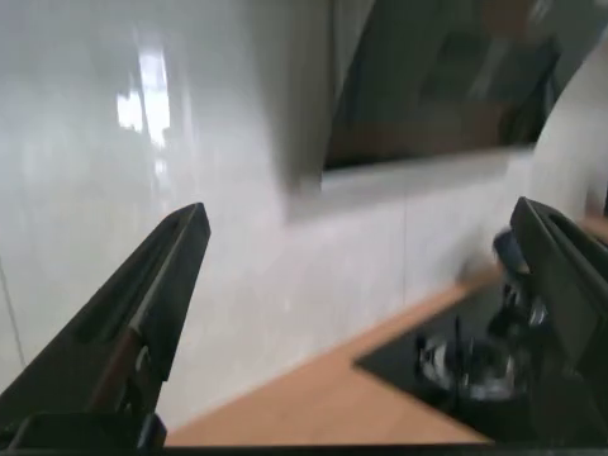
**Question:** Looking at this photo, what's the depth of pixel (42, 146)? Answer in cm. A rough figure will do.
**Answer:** The camera sees pixel (42, 146) at a depth of 54 centimeters.

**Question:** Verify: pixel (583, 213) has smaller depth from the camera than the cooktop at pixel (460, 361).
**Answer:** Nope.

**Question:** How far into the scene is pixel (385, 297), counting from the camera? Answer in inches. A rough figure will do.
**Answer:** From the lens, pixel (385, 297) is about 41 inches away.

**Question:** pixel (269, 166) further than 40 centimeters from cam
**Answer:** Yep.

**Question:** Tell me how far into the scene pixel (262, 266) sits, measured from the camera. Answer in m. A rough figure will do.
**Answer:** Pixel (262, 266) lies at roughly 0.79 meters from the camera.

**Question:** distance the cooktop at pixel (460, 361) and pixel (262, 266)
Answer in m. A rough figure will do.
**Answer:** Going straight from the cooktop at pixel (460, 361) to pixel (262, 266) covers 0.43 meters.

